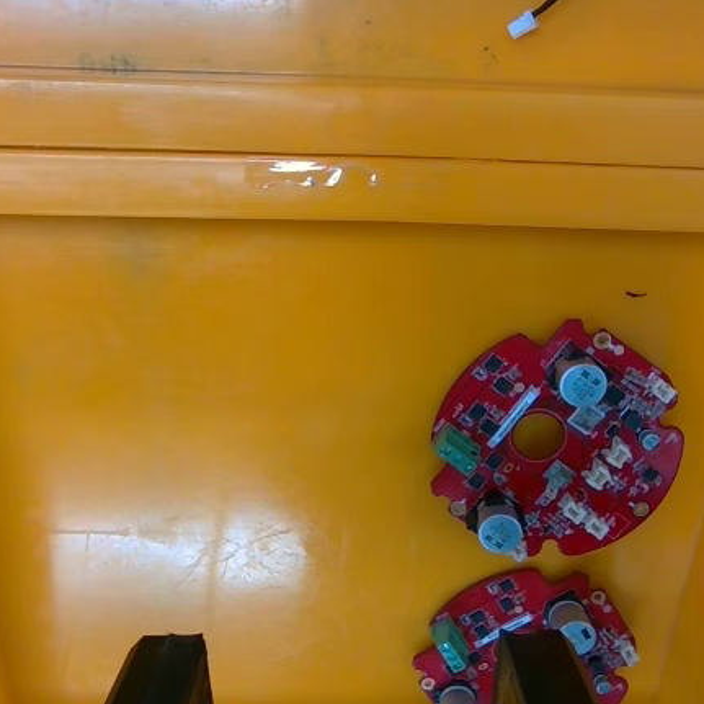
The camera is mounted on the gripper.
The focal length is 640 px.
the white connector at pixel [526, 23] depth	0.195 m.
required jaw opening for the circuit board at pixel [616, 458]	0.088 m.
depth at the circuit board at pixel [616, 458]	0.238 m.
